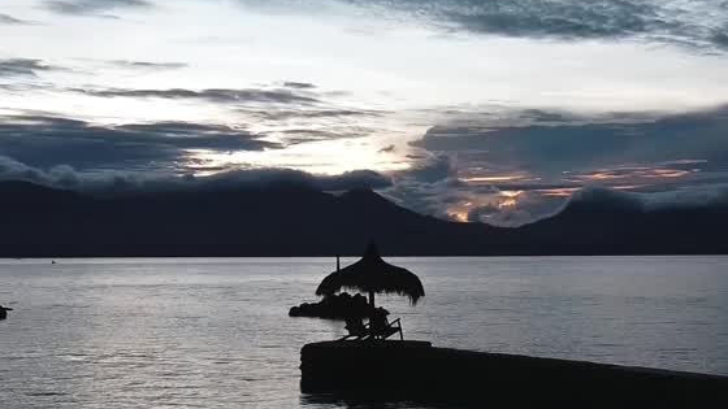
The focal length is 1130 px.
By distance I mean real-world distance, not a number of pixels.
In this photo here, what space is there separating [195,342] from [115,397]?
32.1 m

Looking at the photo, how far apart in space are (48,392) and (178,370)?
9568mm

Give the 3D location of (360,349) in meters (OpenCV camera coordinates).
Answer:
(-0.07, 5.28, 41.70)

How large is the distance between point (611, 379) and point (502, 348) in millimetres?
35579

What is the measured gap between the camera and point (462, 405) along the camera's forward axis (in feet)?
124

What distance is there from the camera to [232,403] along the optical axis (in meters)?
41.4

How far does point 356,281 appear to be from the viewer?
45.3 meters

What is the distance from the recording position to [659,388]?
1219 inches

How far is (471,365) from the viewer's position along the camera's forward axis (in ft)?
126

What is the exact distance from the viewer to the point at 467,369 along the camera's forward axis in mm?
38468

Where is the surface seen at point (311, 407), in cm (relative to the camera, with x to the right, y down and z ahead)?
(-174, 689, 3934)

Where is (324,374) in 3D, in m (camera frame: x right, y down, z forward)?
(-1.40, 6.23, 42.25)

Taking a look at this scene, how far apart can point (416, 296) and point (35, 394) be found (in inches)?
600

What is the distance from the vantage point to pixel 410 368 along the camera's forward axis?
40.9 meters

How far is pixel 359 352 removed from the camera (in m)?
41.6

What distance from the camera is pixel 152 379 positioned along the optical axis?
50468mm

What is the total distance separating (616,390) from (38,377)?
29752 mm

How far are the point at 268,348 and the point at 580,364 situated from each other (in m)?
36.6
